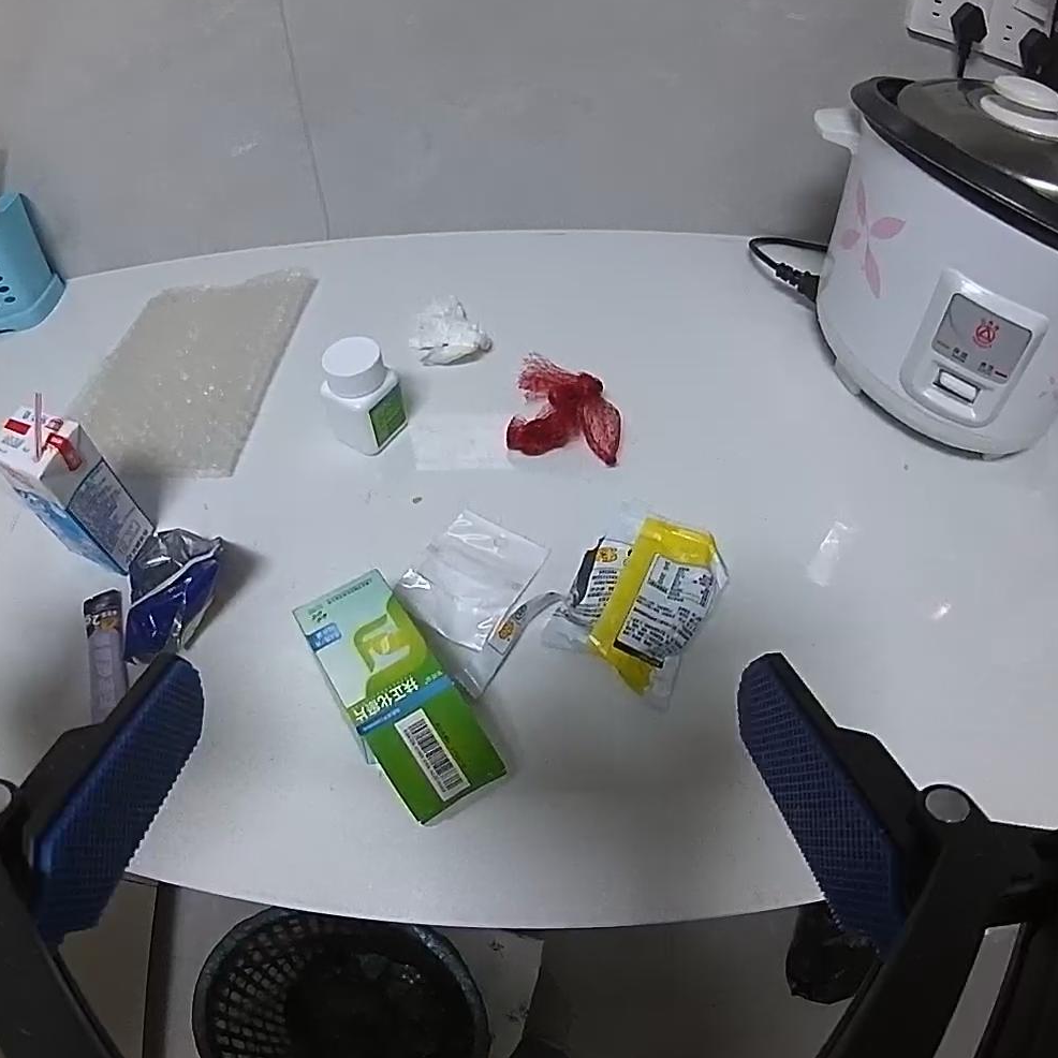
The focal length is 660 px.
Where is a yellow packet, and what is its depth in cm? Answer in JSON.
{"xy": [645, 601], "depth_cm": 32.5}
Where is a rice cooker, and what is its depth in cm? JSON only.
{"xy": [985, 269], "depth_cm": 27.9}
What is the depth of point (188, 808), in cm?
29.3
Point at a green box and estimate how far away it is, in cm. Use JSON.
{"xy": [400, 696], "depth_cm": 28.2}
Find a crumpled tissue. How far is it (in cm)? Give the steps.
Position in the image: (453, 331)
Endpoints: (421, 360), (471, 318)
Span in pixels = √((471 - 421)² + (360 - 318)²) = 65 px
Actual span ≈ 4.8 cm
Distance from the camera = focal length · actual span / span in pixels = 660 · 4.8 / 65 = 48.7 cm
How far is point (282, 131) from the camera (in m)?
0.51
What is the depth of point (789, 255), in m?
0.55
